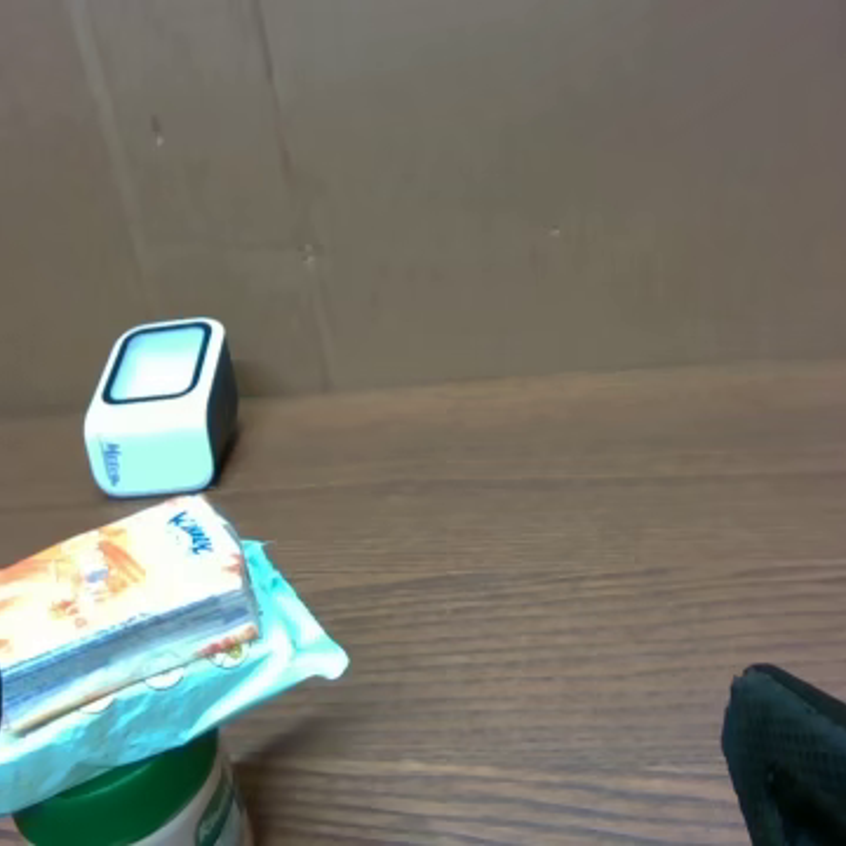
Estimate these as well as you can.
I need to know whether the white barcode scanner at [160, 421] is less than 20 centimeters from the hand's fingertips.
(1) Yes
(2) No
2
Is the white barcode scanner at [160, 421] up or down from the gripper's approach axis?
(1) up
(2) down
2
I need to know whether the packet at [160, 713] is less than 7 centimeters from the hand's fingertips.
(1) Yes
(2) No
2
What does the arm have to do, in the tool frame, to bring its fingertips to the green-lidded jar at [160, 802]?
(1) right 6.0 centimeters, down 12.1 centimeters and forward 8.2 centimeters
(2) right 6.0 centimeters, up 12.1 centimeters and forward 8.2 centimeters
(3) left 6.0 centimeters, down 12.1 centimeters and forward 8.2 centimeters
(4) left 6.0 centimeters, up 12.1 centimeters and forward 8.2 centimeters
3
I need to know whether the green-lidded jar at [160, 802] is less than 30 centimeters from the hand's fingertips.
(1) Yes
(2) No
1
